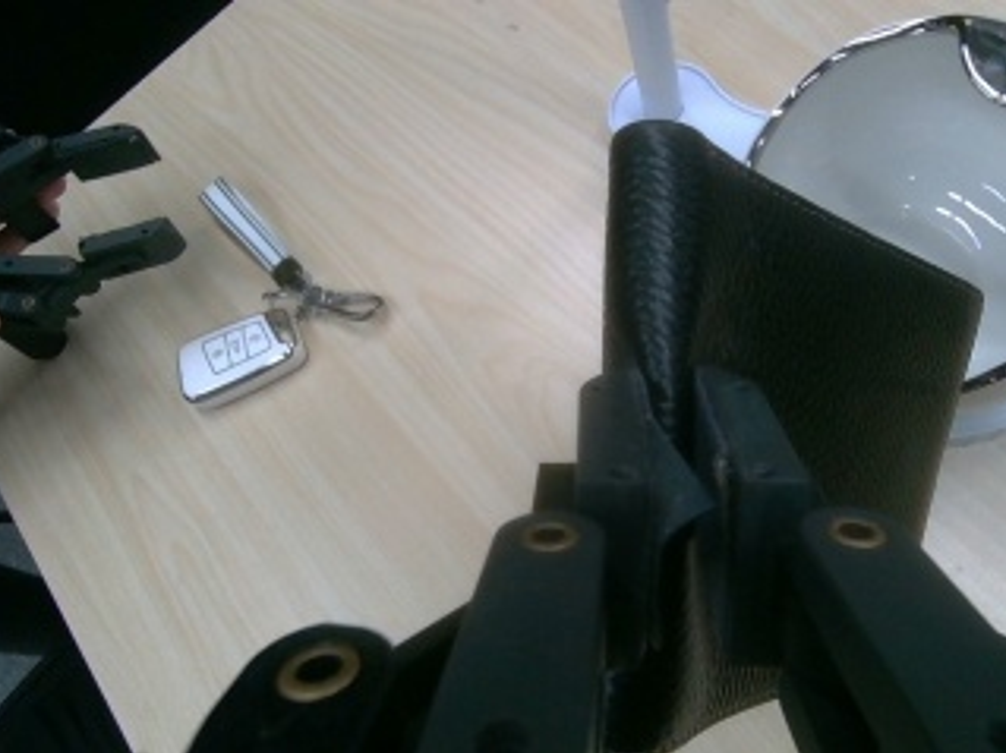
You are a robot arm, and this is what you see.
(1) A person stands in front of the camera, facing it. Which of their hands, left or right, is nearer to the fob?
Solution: Right
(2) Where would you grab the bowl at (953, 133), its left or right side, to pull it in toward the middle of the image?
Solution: Left
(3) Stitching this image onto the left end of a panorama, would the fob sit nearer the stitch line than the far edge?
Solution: No
